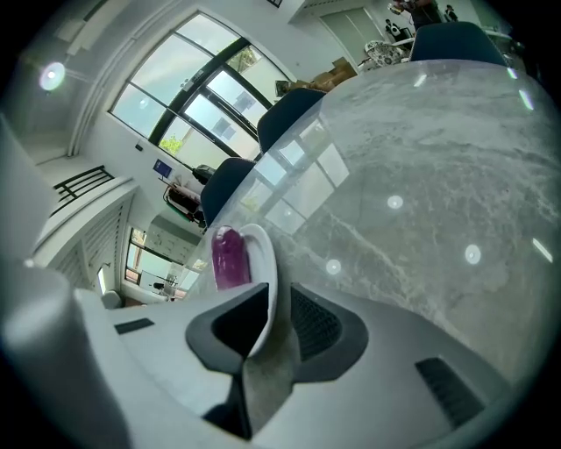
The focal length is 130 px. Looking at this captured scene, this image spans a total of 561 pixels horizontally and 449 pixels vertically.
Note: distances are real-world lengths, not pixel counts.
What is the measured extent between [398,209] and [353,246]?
5.0 cm

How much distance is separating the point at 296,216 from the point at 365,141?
141mm

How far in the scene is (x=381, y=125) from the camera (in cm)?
13.5

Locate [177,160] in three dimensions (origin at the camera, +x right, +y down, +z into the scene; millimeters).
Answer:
(-2631, -1543, 2749)

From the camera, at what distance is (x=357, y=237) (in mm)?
105

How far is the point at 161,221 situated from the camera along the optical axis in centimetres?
287.9

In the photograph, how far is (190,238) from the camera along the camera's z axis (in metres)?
3.365

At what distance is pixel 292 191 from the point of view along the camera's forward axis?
0.213 metres

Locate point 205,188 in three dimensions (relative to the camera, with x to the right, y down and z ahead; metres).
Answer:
(-0.364, -0.156, 0.594)

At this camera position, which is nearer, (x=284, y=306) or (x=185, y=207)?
(x=284, y=306)

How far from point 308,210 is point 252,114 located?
3739 mm

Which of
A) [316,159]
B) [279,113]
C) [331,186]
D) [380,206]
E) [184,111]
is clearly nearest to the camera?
[380,206]

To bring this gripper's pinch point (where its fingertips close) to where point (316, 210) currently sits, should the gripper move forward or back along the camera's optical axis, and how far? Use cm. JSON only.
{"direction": "forward", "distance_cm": 4.9}

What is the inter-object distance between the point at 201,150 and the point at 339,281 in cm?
391.0

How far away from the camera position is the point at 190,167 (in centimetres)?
279.5

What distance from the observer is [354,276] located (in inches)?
3.59

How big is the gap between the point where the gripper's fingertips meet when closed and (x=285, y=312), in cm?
4.0

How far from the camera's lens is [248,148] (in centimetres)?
318.7

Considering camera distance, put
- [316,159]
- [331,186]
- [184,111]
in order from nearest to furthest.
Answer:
[331,186], [316,159], [184,111]

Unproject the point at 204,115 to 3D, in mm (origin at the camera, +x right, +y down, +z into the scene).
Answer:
(-1801, -2535, 2432)

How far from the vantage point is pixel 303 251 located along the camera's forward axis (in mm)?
139

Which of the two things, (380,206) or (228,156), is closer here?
(380,206)

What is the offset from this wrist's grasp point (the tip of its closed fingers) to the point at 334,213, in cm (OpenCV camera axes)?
(6.5, -6.1, 2.8)

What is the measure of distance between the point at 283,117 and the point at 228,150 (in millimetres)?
3219

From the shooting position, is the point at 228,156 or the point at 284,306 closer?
the point at 284,306

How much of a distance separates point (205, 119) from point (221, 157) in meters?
1.037

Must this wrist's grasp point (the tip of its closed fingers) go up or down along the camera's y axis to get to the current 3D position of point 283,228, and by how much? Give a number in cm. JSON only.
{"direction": "up", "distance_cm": 4.2}
